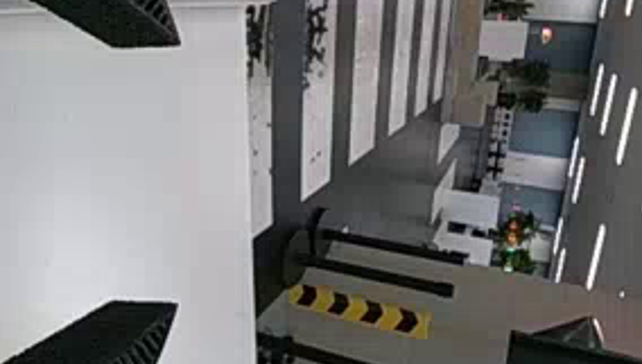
Input: Camera distance of point (270, 177)? Round it.
Output: approximately 2.4 m
Input: I'm trying to tell which is farther from the camera, point (328, 75) or point (516, 71).
Output: point (516, 71)
Input: Camera distance of point (290, 245)? Round it.
Output: approximately 2.6 m
Input: Distance of point (536, 342) relative to point (328, 75)? Round it.
Output: approximately 1.8 m
Input: Estimate the distance between the camera and point (25, 163). Round it.
Output: approximately 0.4 m
Input: For this image, determine the depth of point (518, 184). Round it.
Output: approximately 14.8 m
Input: From the viewpoint of this shot, is point (536, 342) under 2 m away?
Output: yep
Input: Compute the norm of the vector from point (270, 177) to point (518, 184). Round it.
Output: approximately 14.0 m
